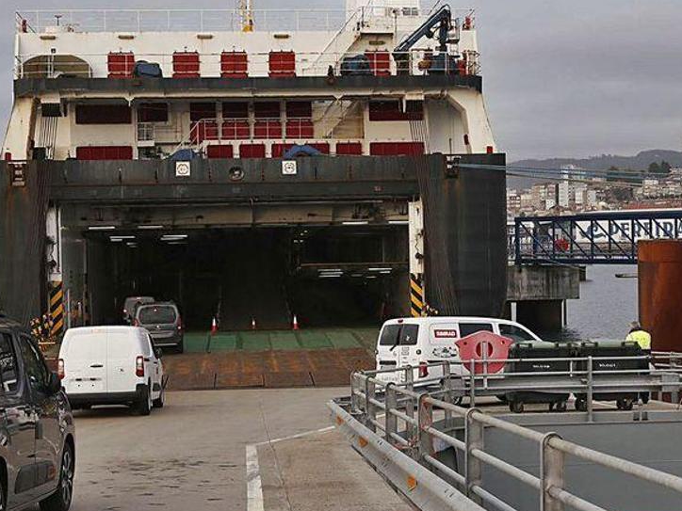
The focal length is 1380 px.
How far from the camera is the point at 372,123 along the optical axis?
40.4 metres

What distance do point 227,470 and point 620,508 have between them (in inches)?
318

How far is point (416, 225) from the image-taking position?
36.3 meters

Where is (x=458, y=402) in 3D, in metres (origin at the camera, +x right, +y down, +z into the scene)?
(1.88, 2.36, 22.20)

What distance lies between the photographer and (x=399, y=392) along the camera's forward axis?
15633 millimetres

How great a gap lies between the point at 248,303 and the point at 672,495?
34.3m

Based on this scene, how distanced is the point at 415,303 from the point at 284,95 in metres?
6.76

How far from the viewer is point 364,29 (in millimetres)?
42520

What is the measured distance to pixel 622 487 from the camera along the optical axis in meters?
21.3

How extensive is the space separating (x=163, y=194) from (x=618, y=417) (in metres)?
16.3

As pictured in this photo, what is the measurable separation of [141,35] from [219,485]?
29.2 m

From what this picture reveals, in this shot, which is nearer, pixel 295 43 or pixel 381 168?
pixel 381 168

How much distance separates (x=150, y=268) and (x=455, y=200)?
2745 centimetres

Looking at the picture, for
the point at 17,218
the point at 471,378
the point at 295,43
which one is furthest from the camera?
the point at 295,43

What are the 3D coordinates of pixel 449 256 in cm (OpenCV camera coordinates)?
(281, 2, 3580)

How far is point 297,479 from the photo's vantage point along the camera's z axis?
14.3 metres

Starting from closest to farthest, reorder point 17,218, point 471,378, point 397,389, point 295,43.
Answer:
point 397,389
point 471,378
point 17,218
point 295,43

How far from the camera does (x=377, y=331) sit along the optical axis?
41.4 m

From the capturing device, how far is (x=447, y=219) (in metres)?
35.7

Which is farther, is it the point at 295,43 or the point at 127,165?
the point at 295,43

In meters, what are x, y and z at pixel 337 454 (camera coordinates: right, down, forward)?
(-0.04, 2.43, 16.88)

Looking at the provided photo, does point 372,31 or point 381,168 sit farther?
point 372,31

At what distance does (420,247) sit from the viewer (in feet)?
119
